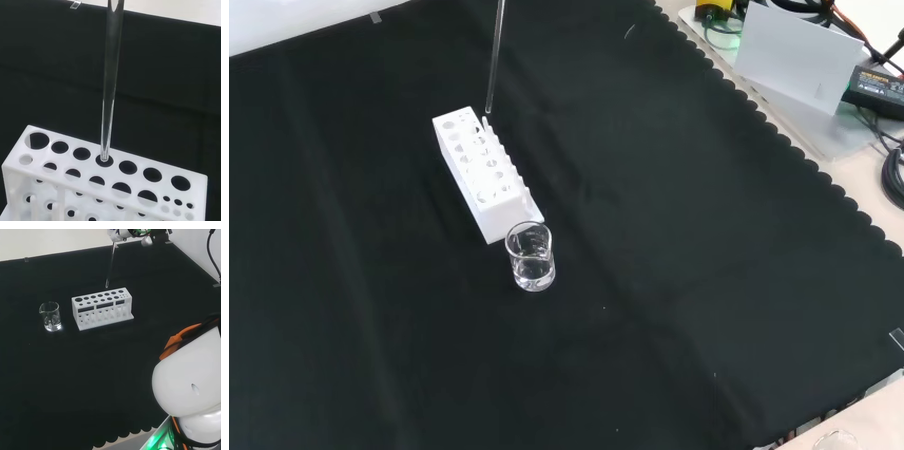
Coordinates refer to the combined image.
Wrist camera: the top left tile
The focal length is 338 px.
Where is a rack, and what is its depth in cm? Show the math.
Location: (69, 163)
Endpoints: (3, 173), (198, 173)
Apparent span = 198 − 3 = 195 px
Actual span ≈ 22.9 cm
Depth = focal length × actual span ÷ apparent span = 338 × 22.9 ÷ 195 = 39.7 cm
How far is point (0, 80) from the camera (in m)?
0.661
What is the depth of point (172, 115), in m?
0.599
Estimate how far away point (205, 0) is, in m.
0.964
